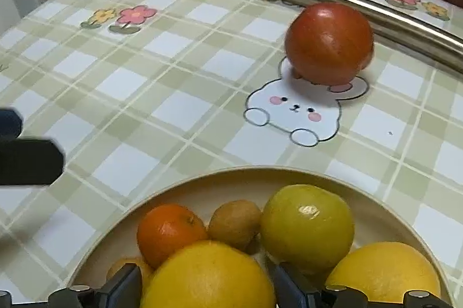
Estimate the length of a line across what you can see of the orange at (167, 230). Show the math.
Real span ≈ 3.5 cm
Edge pixels: (138, 247), (195, 214)
Span in pixels = √((195 - 138)² + (247 - 214)²) = 66 px
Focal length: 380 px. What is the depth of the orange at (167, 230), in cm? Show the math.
Depth = focal length × real span / span in pixels = 380 × 3.5 / 66 = 20.2 cm
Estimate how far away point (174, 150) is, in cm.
27.3
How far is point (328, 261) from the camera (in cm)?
17.3
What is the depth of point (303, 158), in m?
0.255
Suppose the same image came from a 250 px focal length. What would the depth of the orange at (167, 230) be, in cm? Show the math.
Depth = focal length × real span / span in pixels = 250 × 3.5 / 66 = 13.3 cm
